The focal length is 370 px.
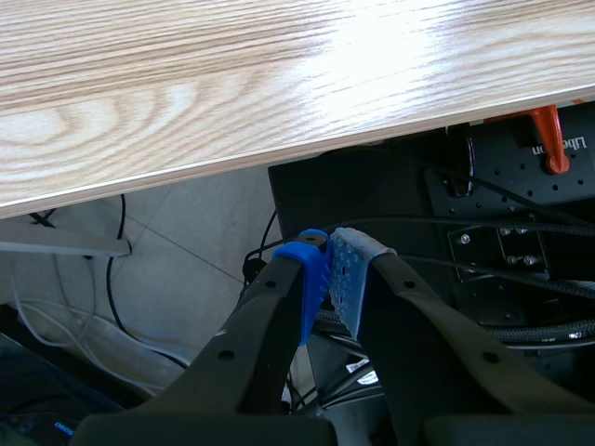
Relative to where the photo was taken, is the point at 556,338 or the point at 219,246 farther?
the point at 219,246

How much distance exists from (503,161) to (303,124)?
326mm

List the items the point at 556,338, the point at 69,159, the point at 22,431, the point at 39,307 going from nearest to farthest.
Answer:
the point at 69,159 < the point at 556,338 < the point at 22,431 < the point at 39,307

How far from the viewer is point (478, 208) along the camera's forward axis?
1.261ft

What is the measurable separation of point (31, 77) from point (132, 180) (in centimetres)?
5.8

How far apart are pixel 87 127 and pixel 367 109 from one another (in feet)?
0.377

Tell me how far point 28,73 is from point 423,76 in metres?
0.163

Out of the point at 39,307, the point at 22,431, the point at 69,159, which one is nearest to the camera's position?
the point at 69,159

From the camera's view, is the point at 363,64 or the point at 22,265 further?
the point at 22,265

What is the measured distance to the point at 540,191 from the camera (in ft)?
1.293

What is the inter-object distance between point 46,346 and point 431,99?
2.999 ft

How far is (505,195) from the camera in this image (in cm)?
38.7

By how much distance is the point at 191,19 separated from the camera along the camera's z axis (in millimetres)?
152

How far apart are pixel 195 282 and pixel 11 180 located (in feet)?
2.429

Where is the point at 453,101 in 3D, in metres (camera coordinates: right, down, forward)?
(0.067, -0.056, 0.158)

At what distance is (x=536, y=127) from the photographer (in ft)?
1.282

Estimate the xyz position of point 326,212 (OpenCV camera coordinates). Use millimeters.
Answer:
(28, -19, 384)

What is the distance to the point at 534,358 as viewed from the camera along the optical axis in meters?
0.383

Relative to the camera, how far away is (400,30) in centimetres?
15.9

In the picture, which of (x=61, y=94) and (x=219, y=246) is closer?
(x=61, y=94)

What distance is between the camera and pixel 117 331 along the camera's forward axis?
2.744 feet

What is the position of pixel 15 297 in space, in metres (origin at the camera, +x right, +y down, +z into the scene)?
(-0.647, 0.153, 0.820)

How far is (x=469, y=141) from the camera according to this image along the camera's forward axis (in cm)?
37.1
